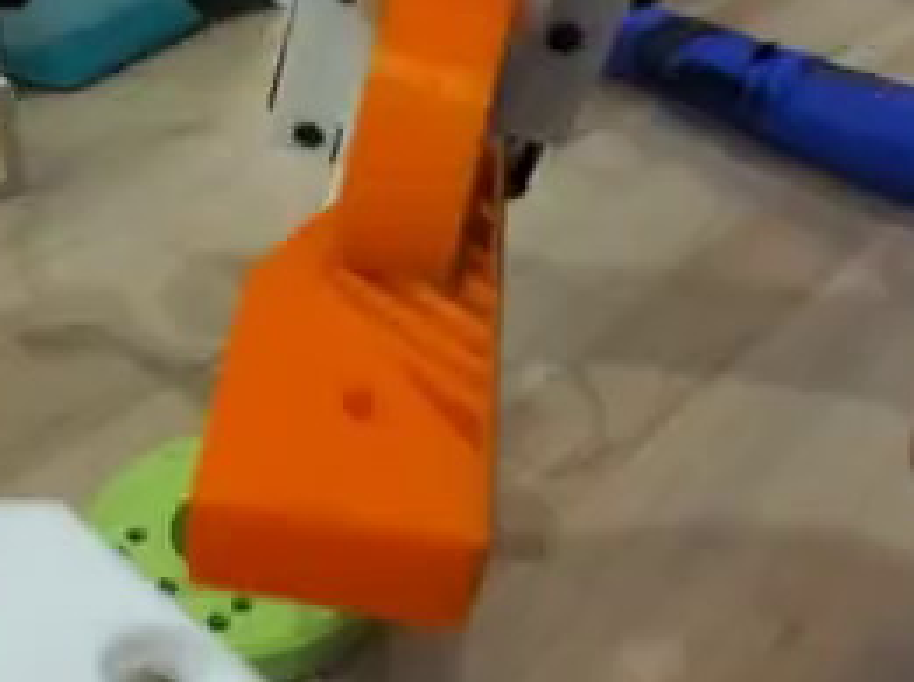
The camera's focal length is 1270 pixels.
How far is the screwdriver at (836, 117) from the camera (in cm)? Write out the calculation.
Real size ~ 4.3 cm
Opposite edges: (821, 165), (852, 72)
Size in the image = sqrt((852 - 821)**2 + (165 - 72)**2) = 98 px
Depth = focal length * real size / size in the image = 1270 * 4.3 / 98 = 55.7 cm
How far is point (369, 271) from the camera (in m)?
0.190
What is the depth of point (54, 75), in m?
0.616
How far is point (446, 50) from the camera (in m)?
0.180
